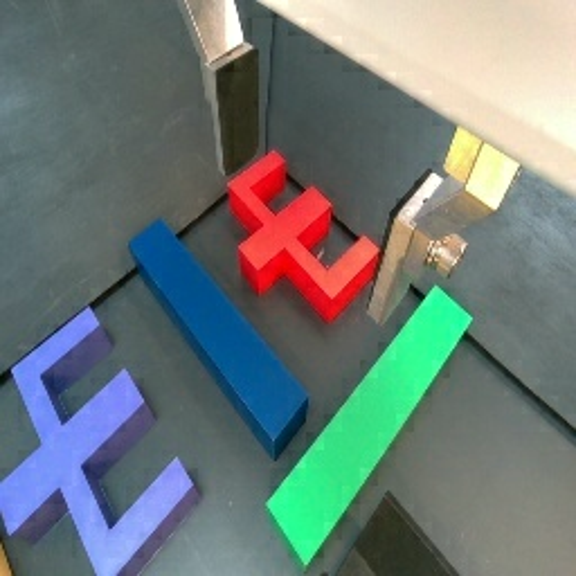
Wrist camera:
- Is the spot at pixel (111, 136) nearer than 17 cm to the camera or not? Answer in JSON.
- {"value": false}
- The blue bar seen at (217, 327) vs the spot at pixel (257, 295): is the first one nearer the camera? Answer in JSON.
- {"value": true}
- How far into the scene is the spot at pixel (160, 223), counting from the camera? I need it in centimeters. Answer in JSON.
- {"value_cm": 34.5}
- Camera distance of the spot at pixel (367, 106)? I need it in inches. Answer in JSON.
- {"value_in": 13.9}
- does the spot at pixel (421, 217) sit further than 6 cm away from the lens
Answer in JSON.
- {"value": true}
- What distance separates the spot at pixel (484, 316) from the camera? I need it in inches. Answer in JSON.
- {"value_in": 12.3}
